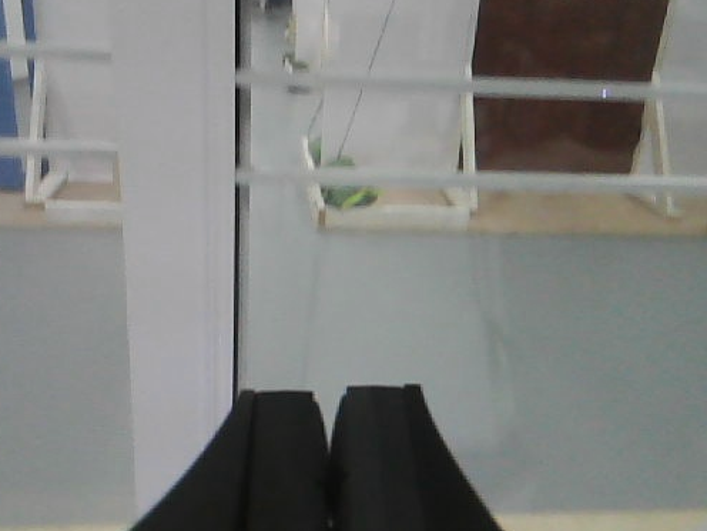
Depth to the point at (63,73), please. Answer in centimetres. Digits only.
Answer: 50.3
Check the photo: how much farther is the point at (275,53) than the point at (361,456)? Answer in centimetres. Digits only.
Answer: 34.0
Find the distance between the point at (53,50) and the camera. Answer in centimetres. Digits only.
Answer: 49.9
